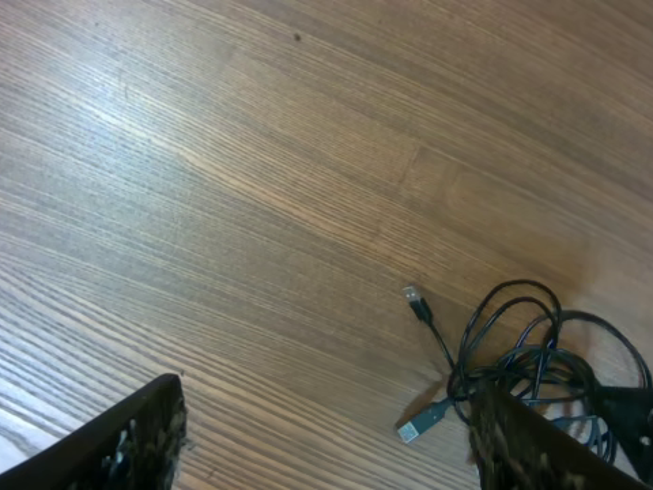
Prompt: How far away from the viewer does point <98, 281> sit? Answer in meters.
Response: Point <98, 281> appears at a camera distance of 0.330 m.

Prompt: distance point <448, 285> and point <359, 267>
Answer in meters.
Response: As the crow flies, point <448, 285> to point <359, 267> is 0.075 m.

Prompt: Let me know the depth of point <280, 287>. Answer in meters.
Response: From where the picture was taken, point <280, 287> is about 0.345 m away.

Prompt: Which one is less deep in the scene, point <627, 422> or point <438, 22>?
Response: Of point <627, 422> and point <438, 22>, the camera is closer to point <627, 422>.

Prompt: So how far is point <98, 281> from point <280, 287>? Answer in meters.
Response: Point <98, 281> and point <280, 287> are 0.135 m apart.

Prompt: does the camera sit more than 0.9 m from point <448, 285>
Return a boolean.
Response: False

